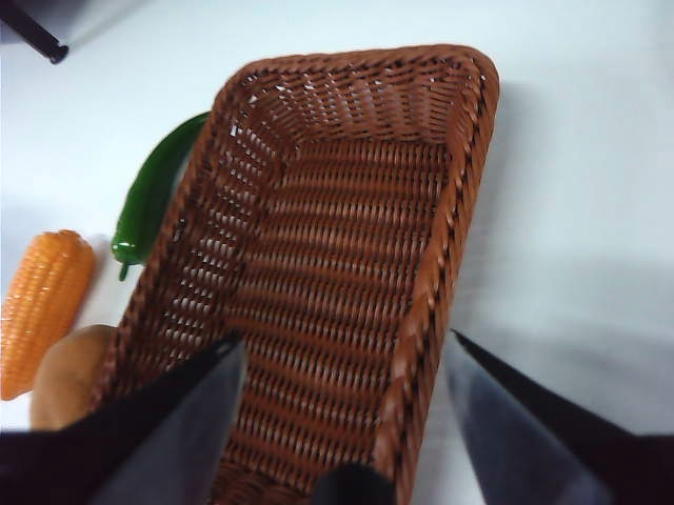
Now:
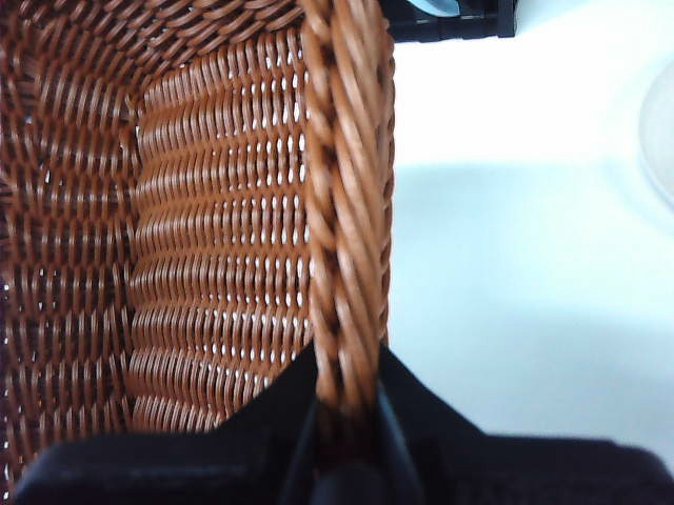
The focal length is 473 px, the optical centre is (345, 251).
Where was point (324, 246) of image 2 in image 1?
moved
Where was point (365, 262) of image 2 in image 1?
moved
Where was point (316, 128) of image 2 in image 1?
moved
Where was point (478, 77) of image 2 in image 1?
out of view
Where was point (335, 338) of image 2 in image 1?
moved
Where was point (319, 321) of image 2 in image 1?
moved
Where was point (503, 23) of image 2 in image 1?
out of view
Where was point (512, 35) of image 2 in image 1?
out of view
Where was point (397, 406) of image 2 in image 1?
on the gripper
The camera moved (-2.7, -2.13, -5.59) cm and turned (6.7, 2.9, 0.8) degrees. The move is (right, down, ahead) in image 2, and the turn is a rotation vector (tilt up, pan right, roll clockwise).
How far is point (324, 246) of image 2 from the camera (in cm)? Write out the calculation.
Match in image 1: it moved, so can't triangulate
Depth ~ 9.7 cm
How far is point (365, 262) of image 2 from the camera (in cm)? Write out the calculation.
Match in image 1: it moved, so can't triangulate
Depth ~ 9.6 cm
